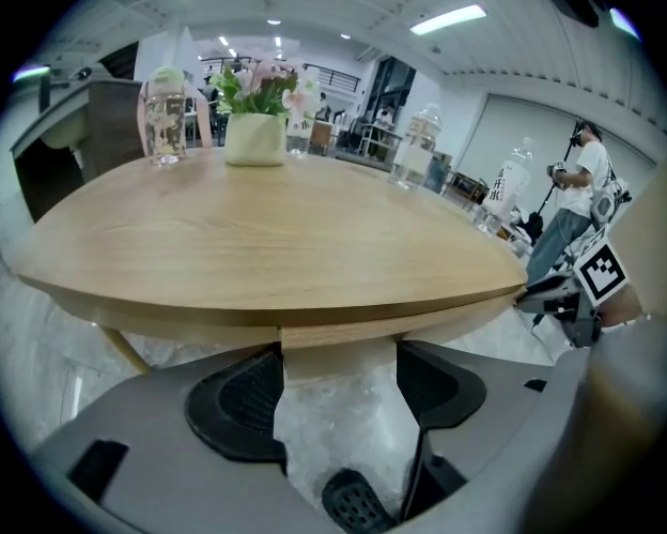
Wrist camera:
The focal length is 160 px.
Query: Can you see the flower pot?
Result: yes
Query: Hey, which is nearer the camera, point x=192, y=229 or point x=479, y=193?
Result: Point x=192, y=229 is closer to the camera.
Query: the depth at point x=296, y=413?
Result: That's 32.9 centimetres.
